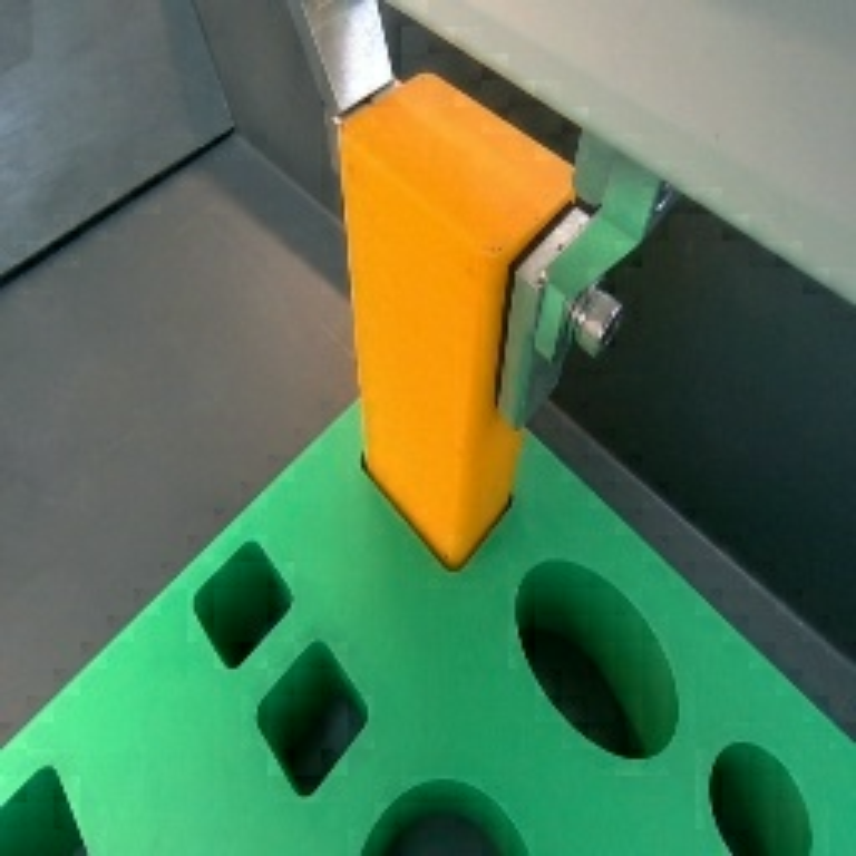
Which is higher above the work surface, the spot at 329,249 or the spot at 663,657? the spot at 663,657
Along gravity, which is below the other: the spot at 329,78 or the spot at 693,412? the spot at 693,412
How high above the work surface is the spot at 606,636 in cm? 2.5 cm
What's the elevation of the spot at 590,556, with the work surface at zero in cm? 4.8 cm
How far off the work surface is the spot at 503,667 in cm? 4.8 cm
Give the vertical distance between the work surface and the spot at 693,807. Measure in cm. 4.9 cm
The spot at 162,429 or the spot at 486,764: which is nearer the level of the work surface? the spot at 162,429
